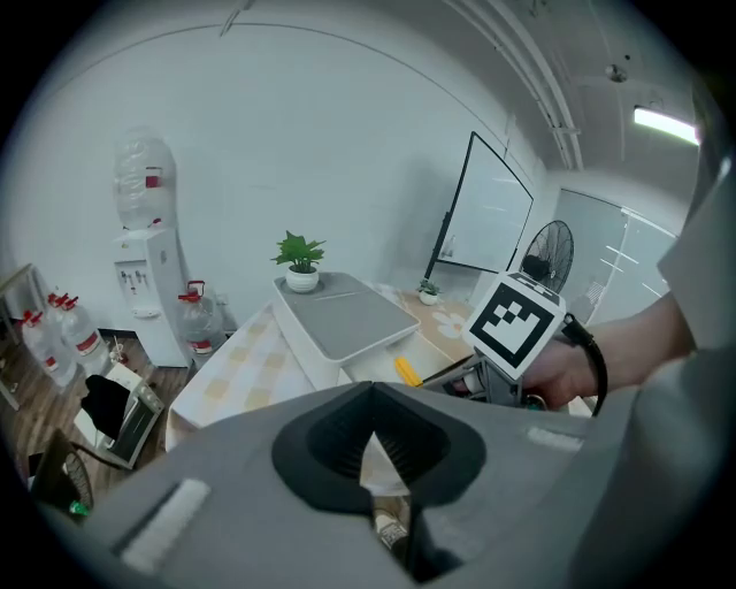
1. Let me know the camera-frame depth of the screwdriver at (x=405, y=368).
0.241 m
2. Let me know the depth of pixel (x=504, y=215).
1.127 m
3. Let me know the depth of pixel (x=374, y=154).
0.866 m
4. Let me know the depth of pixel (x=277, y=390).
0.215 m
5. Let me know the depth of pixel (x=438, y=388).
0.165 m
